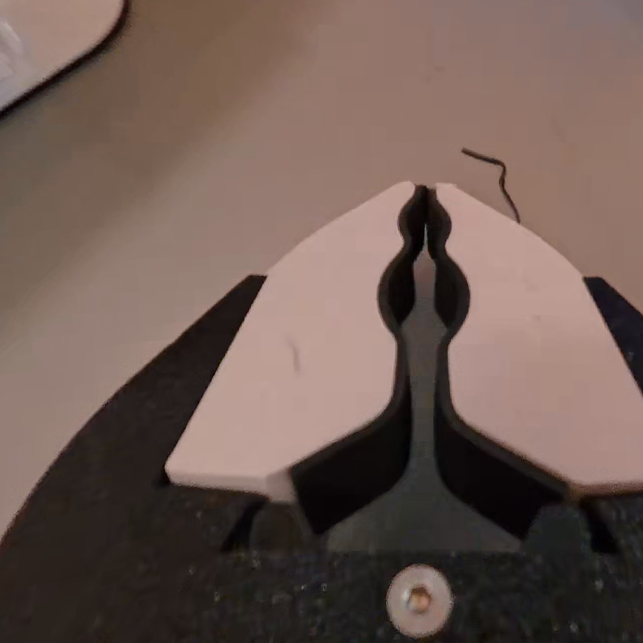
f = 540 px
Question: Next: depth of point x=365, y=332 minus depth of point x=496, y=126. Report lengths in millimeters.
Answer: -85 mm.

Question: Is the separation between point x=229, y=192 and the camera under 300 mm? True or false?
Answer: True.

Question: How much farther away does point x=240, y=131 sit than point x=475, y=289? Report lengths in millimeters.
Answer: 96 mm.

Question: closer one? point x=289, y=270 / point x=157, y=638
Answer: Point x=157, y=638.

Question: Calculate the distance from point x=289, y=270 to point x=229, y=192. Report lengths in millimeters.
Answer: 92 mm.

